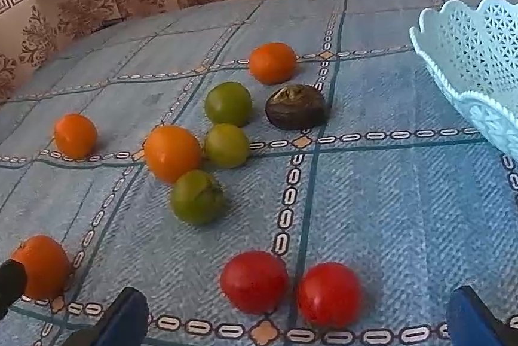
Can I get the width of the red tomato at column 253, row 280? 1.1 inches
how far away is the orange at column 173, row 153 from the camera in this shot 8.5 inches
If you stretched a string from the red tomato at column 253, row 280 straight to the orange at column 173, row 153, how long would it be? 4.2 inches
